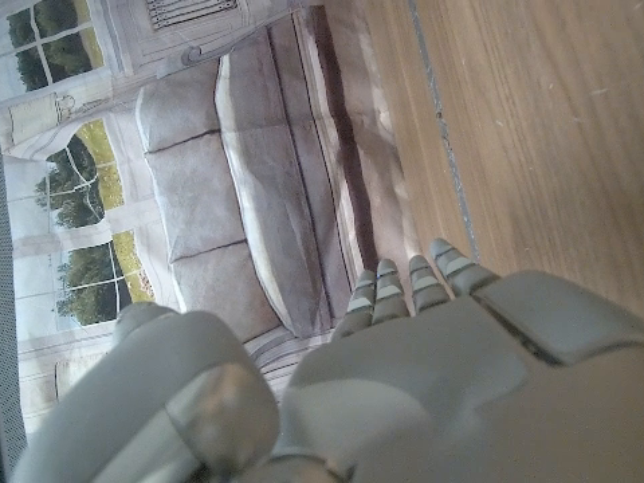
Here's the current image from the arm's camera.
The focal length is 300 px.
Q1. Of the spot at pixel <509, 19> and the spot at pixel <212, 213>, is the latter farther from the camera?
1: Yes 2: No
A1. 1

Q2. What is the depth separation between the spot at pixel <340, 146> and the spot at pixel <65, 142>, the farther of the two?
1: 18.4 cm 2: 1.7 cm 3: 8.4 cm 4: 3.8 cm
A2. 3

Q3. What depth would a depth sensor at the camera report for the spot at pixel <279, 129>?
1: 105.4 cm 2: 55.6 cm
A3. 2

